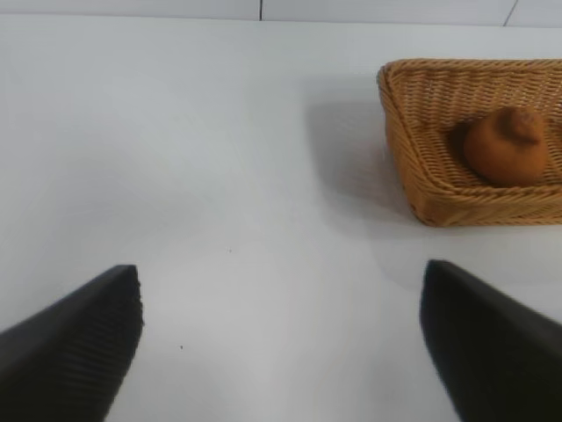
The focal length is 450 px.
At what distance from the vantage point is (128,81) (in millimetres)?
534

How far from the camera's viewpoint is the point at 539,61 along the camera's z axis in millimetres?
500

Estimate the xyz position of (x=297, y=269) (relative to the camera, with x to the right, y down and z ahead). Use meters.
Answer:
(0.009, 0.059, 0.382)

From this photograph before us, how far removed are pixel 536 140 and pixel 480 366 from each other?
414 millimetres

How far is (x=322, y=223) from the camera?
418 millimetres

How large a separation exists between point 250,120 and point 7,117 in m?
0.252

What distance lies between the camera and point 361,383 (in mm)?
323

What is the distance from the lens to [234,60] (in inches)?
22.91

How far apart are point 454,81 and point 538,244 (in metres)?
0.197

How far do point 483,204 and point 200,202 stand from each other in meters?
0.246

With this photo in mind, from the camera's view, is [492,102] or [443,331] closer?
[443,331]

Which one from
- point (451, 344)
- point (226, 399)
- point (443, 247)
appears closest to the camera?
point (451, 344)

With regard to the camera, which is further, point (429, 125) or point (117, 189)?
point (429, 125)

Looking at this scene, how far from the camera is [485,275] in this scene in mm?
396

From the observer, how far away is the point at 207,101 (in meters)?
0.523

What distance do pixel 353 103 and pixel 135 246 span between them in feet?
0.999

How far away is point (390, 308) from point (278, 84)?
1.019 ft

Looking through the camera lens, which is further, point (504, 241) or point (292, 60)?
point (292, 60)

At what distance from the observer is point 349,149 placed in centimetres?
48.9

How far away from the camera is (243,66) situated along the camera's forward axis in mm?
575

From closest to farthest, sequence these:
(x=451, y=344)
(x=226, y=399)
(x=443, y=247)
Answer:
(x=451, y=344) < (x=226, y=399) < (x=443, y=247)

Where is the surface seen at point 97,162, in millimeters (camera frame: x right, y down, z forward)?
(-185, -36, 445)

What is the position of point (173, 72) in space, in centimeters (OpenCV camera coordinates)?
(-13.7, -15.4, 55.3)
